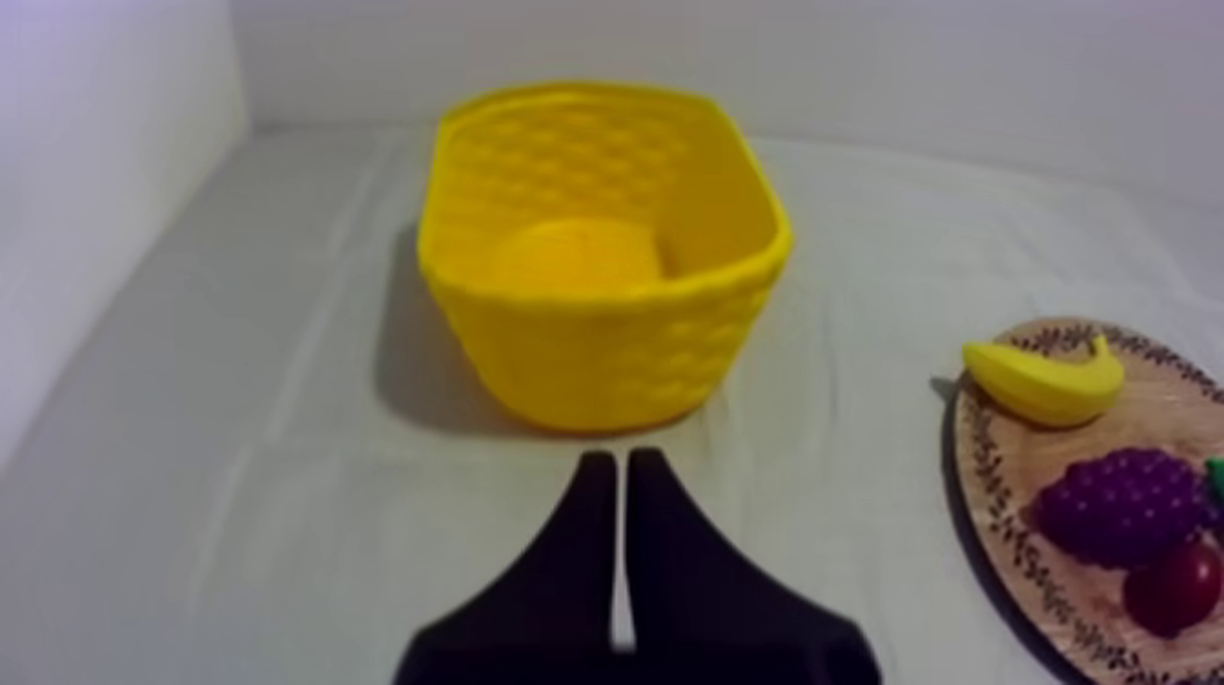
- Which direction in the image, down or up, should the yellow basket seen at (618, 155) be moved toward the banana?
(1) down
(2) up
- (1)
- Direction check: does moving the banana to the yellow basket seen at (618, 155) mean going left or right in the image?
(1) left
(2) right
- (1)
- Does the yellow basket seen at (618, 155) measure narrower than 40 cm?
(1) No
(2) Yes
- (2)
